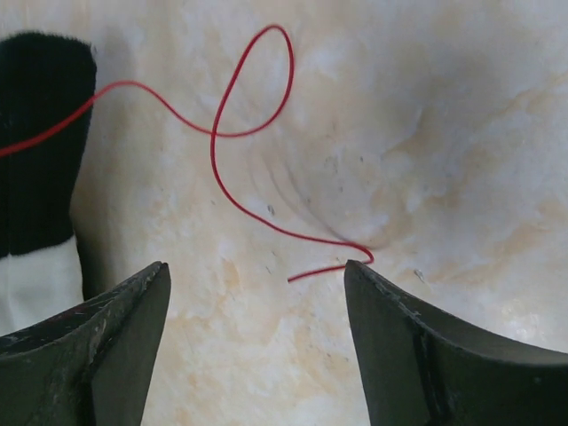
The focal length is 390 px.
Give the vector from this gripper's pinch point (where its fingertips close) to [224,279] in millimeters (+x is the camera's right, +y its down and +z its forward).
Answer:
(-29, 22, 102)

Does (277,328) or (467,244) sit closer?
(467,244)

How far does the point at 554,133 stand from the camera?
0.456 ft

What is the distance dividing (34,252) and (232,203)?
13.3 cm

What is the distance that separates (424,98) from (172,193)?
170 mm

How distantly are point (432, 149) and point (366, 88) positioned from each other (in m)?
0.039

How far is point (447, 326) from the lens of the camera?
8.7cm

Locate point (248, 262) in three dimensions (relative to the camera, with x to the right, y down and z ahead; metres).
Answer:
(-0.022, 0.030, 0.235)

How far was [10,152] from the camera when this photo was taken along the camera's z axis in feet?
0.655

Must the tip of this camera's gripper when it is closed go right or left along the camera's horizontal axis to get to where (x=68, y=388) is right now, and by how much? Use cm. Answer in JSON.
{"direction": "left", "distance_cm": 3.0}

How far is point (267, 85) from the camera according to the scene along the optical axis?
19.9 cm

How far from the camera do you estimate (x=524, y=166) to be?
146 millimetres

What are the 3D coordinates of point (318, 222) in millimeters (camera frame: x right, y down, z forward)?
(17, 5, 201)

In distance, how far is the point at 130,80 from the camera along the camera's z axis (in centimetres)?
25.8

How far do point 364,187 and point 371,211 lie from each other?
12 mm

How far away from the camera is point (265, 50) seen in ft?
0.640

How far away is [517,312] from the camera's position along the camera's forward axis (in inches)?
6.24

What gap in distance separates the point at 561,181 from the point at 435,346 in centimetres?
10.4

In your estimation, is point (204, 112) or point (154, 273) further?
point (204, 112)

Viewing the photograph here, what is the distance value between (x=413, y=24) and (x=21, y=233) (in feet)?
0.781

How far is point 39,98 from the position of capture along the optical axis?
0.653 ft

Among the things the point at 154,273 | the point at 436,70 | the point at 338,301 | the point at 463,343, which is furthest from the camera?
the point at 338,301

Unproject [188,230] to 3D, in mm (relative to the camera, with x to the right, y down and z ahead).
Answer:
(-65, 12, 259)

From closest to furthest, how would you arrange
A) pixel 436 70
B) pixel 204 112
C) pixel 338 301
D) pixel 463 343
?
pixel 463 343, pixel 436 70, pixel 338 301, pixel 204 112

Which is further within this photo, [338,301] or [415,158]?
[338,301]

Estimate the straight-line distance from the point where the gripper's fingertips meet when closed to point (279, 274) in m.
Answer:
0.077

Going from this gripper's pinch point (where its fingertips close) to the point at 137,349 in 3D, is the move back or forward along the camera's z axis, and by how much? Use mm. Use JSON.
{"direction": "back", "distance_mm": 41}
